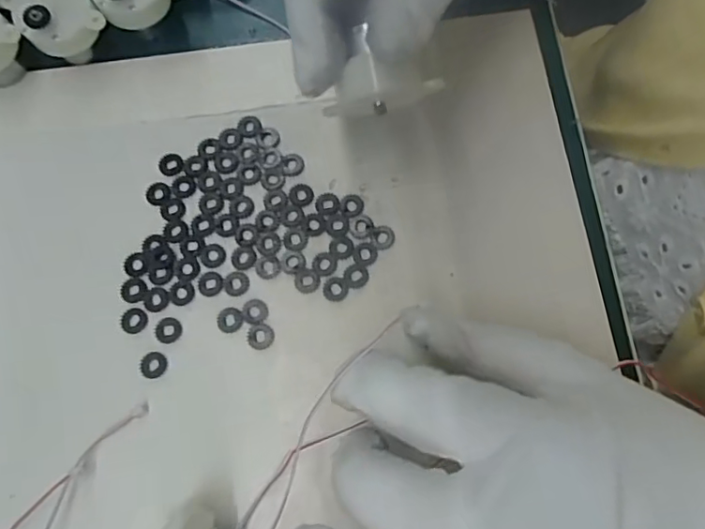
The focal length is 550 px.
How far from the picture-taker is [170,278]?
0.791ft

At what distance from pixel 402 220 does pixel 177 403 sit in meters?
0.119

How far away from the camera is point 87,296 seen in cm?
24.8

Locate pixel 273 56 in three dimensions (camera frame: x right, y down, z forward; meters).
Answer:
(-0.037, -0.099, 0.269)

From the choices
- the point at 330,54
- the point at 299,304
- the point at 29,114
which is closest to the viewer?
the point at 330,54

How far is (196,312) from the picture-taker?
23.8 cm

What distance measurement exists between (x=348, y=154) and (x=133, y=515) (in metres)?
0.168

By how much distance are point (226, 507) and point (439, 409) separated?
0.332 ft

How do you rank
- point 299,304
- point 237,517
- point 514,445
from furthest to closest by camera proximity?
point 299,304 > point 237,517 > point 514,445

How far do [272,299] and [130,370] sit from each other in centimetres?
6.3

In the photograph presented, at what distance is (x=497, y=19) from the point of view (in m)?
0.262

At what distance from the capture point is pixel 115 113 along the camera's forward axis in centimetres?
26.7

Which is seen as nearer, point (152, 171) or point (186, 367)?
point (186, 367)

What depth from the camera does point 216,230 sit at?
9.66 inches

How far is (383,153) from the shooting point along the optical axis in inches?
9.73

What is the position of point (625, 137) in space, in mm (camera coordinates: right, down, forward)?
(128, -59, 249)

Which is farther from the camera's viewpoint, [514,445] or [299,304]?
[299,304]

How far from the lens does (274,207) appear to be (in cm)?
24.6

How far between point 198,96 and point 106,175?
5.5cm

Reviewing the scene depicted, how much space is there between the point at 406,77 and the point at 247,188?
0.305 ft

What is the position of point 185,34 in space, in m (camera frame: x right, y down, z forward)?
(-0.082, -0.113, 0.280)

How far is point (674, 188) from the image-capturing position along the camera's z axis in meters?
0.229

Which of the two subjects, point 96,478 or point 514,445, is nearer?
point 514,445
